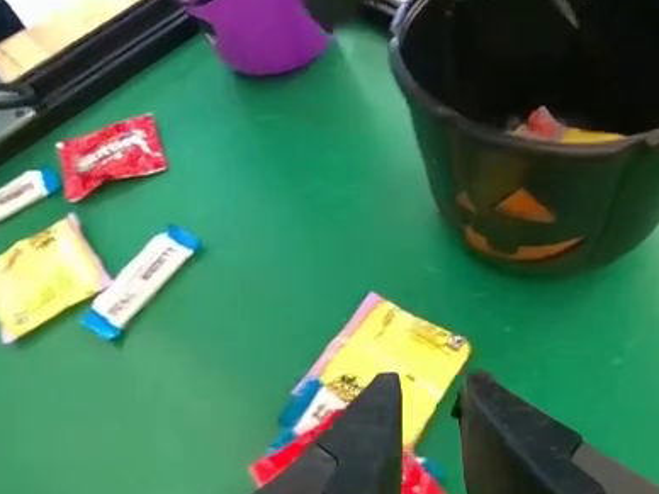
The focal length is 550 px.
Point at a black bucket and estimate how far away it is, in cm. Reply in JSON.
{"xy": [651, 73], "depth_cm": 33.6}
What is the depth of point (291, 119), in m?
0.46
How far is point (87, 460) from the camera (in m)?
0.33
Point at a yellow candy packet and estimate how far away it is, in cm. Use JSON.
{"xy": [46, 274], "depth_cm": 39.8}
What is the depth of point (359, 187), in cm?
41.2
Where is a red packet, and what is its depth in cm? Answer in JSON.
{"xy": [119, 153], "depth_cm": 45.4}
